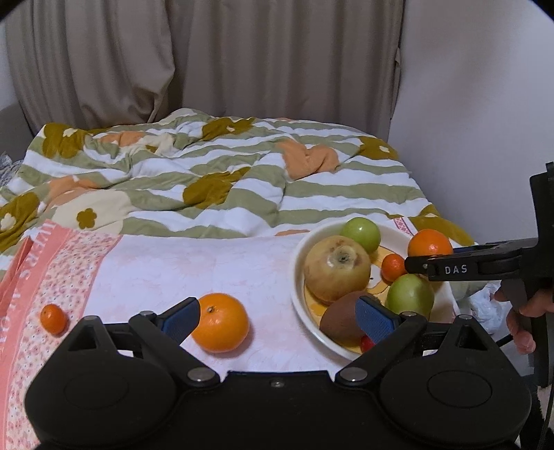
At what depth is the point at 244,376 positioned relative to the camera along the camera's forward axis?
6.2 centimetres

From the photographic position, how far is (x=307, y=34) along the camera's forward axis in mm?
938

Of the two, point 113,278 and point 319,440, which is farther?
point 113,278

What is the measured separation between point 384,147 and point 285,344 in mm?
1015

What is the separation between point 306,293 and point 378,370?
0.222 m

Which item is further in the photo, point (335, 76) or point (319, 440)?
point (335, 76)

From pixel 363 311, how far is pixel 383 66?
1.374m

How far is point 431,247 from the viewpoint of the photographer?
0.795 feet

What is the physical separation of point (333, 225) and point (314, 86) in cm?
115.2

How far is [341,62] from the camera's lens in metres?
1.069

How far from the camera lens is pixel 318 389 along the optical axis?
0.057 metres

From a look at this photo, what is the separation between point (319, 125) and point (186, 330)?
3.909 feet

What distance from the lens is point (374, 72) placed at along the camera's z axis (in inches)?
42.24

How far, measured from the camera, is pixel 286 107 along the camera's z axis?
1.231 metres

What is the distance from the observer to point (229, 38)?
0.938 metres

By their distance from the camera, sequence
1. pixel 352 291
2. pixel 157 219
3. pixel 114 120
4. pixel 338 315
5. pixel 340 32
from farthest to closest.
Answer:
1. pixel 114 120
2. pixel 340 32
3. pixel 157 219
4. pixel 352 291
5. pixel 338 315

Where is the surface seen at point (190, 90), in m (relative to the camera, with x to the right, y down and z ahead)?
(-0.446, -0.765, 1.094)

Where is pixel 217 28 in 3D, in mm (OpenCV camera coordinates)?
(-287, -1005, 882)

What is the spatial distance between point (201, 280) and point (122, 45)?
1227mm

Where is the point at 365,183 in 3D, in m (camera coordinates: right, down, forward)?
(0.282, -0.189, 0.788)

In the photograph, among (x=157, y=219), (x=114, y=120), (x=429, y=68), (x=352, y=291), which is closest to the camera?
(x=352, y=291)

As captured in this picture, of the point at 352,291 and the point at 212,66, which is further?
the point at 212,66

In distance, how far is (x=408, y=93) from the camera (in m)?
0.959
